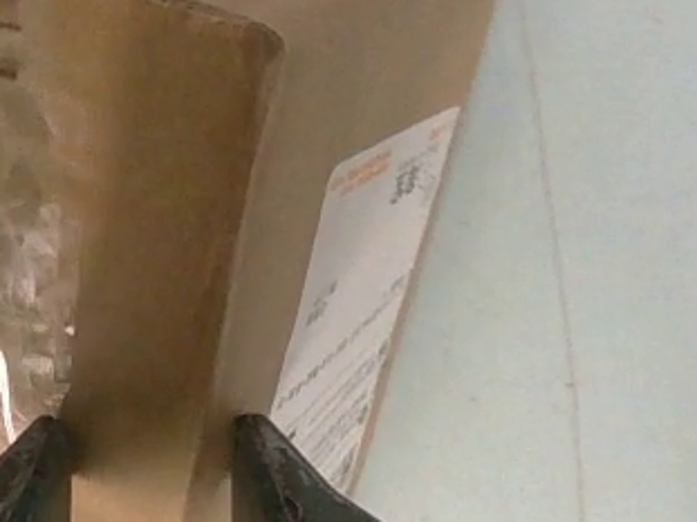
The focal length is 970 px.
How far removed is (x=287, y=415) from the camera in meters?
0.164

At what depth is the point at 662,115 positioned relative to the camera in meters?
0.239

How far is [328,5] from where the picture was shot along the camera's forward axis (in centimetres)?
12.4

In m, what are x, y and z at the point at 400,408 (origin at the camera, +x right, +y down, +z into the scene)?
(0.013, 0.041, 0.272)

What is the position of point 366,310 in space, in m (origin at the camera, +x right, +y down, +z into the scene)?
(0.003, 0.010, 0.193)

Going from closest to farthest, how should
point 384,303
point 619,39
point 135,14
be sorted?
point 135,14 < point 384,303 < point 619,39

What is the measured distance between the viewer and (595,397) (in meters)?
0.251

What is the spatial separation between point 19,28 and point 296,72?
3.5 centimetres

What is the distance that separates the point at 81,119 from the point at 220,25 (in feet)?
0.074

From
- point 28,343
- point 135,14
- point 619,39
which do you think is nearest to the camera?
point 135,14

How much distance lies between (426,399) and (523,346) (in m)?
0.030

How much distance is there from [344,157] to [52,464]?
0.061 metres

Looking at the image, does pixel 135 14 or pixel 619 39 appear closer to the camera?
pixel 135 14

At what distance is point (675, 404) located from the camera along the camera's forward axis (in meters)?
0.243

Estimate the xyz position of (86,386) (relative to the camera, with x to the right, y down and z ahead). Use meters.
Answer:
(-0.037, 0.018, 0.131)

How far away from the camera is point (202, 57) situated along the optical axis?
0.111 m

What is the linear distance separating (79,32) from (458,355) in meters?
0.170

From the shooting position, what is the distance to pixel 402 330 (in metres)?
0.259

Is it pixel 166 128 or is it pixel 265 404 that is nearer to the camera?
pixel 166 128

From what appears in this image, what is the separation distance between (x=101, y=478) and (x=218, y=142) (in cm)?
5.5

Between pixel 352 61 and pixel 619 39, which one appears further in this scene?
pixel 619 39

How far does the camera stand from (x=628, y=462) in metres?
0.249

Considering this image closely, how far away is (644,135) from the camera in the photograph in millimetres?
241
